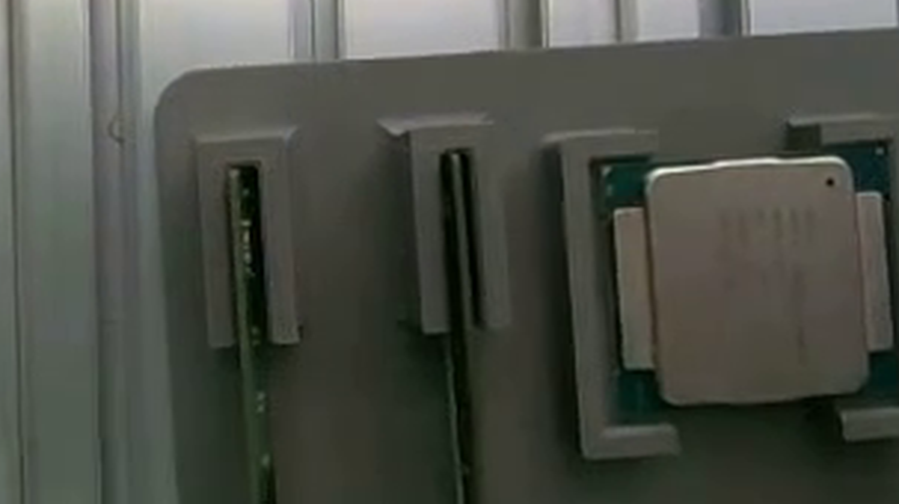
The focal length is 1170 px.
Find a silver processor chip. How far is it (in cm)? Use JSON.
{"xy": [758, 271], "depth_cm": 20.6}
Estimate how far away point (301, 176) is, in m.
0.220
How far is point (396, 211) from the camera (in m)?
0.219
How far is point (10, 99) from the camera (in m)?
0.227
